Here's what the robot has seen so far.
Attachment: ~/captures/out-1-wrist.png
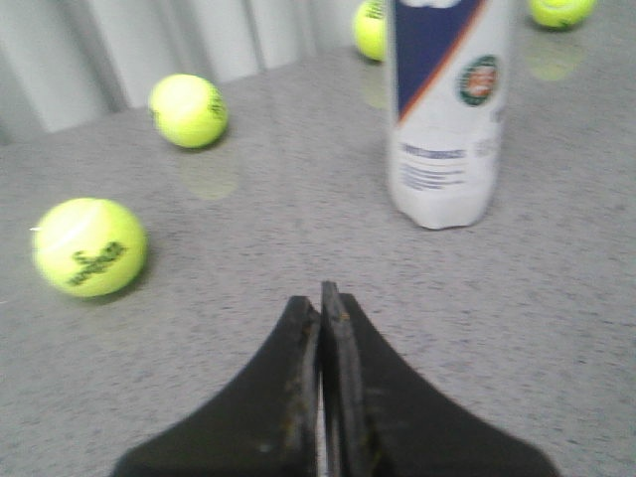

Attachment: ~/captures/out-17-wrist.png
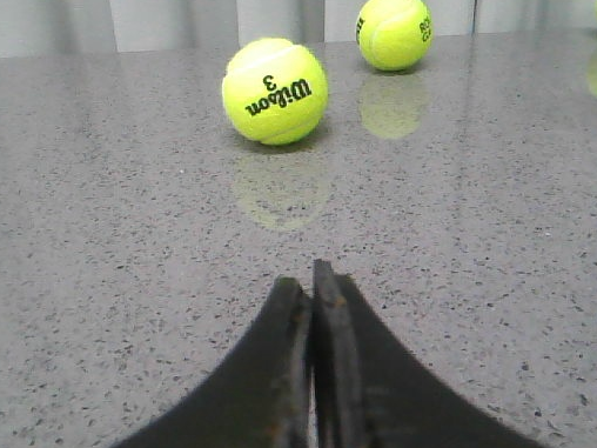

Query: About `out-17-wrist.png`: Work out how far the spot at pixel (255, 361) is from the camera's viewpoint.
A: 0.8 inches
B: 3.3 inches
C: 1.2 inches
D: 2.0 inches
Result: B
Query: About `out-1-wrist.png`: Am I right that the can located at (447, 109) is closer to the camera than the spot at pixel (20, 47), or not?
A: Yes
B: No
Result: A
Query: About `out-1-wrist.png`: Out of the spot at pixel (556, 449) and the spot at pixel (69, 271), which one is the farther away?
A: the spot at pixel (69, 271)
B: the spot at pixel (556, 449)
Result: A
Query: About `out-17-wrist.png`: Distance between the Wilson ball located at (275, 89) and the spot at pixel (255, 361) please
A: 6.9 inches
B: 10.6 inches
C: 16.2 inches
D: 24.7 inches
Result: B
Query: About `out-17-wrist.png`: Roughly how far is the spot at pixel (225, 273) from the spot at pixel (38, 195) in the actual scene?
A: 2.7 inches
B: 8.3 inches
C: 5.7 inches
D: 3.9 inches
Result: C
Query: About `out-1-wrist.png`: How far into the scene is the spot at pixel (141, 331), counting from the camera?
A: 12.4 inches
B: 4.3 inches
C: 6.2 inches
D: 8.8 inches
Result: A
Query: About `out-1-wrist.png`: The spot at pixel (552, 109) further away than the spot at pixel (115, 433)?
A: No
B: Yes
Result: B
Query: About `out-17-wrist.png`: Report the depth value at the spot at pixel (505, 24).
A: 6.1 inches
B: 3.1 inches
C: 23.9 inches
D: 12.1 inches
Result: C
